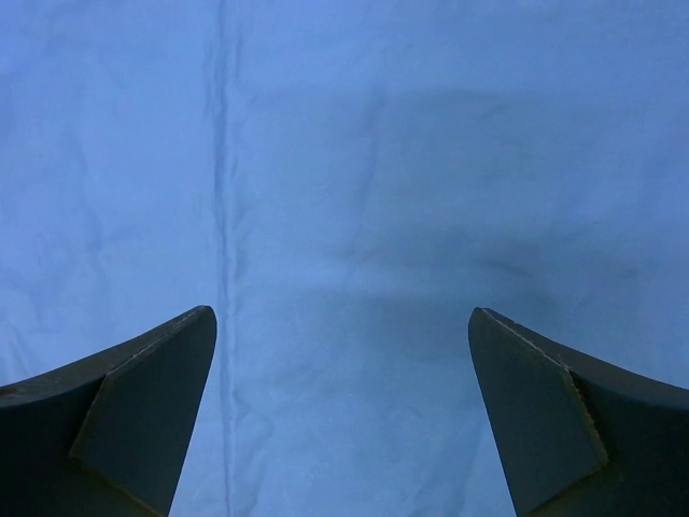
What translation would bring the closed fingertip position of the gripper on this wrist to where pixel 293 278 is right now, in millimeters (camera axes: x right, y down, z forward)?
(-29, -5, 128)

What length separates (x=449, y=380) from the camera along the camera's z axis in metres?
0.274

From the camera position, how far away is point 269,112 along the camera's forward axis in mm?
266

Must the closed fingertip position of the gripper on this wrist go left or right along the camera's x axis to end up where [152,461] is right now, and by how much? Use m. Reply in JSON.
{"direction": "left", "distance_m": 0.043}

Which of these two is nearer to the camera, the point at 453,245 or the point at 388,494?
the point at 453,245

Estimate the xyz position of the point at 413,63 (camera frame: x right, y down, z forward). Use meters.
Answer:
(0.043, -0.117, 0.254)

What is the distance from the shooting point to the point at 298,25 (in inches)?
10.17

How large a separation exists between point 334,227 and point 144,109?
14.6 centimetres

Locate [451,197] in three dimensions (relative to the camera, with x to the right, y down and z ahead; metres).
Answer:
(0.067, -0.037, 0.261)

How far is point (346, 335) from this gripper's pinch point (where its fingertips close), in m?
0.133

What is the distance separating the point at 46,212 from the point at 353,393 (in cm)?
24.4

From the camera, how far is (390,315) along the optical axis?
0.273m

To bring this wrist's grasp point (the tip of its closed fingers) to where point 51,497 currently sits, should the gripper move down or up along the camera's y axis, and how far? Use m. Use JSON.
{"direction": "down", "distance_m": 0.021}

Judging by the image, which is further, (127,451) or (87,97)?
(87,97)

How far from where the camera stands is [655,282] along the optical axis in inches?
10.00

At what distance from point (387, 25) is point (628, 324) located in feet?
0.770

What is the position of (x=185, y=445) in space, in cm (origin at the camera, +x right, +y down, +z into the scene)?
(-4.6, 5.5, 12.3)

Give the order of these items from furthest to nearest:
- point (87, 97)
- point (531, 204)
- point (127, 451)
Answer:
point (87, 97) > point (531, 204) > point (127, 451)

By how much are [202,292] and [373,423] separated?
14.4 centimetres

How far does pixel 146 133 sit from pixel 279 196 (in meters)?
0.098

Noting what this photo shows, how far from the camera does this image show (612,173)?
0.818 feet

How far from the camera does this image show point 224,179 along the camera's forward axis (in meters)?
0.274

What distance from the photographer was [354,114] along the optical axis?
26.1 centimetres

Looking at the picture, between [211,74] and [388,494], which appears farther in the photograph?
[388,494]

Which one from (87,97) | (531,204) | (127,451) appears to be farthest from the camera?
(87,97)

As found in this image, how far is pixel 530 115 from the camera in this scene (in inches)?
9.86

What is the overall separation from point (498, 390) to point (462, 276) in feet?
0.497
